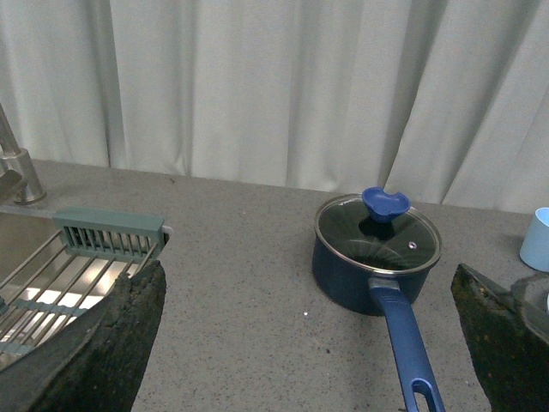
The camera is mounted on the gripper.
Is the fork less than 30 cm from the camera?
Not in view

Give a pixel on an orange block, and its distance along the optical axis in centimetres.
Not visible

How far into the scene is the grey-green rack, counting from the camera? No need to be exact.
Approximately 59 cm

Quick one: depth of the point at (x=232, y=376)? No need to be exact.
Approximately 37 cm

